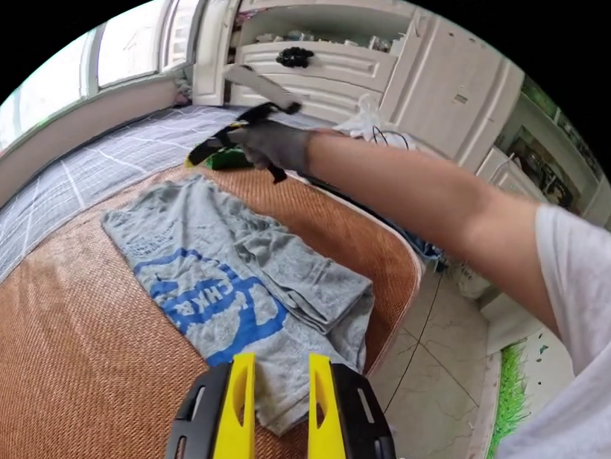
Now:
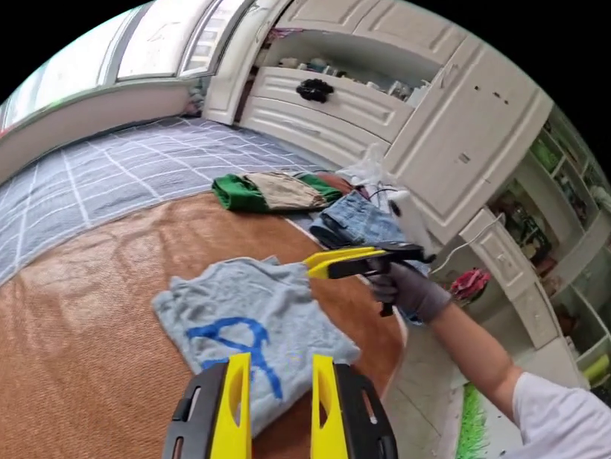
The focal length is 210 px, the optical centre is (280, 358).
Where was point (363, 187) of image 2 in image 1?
[361, 137]
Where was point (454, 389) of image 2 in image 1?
[491, 355]
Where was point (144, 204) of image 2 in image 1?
[133, 181]
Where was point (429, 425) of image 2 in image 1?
[465, 394]
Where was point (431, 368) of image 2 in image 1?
[465, 332]
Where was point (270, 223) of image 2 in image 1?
[256, 175]
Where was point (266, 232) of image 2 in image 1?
[251, 182]
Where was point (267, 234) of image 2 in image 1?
[252, 183]
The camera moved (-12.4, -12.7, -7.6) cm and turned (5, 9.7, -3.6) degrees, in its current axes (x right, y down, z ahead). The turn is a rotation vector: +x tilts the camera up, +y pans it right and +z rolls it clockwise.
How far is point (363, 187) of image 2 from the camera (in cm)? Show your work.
In image 1: (361, 137)
Lens distortion: too large to triangulate
Depth by eye: about 116.3 cm
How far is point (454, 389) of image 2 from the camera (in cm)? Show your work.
In image 1: (491, 355)
Lens distortion: too large to triangulate
Depth by eye: about 221.0 cm
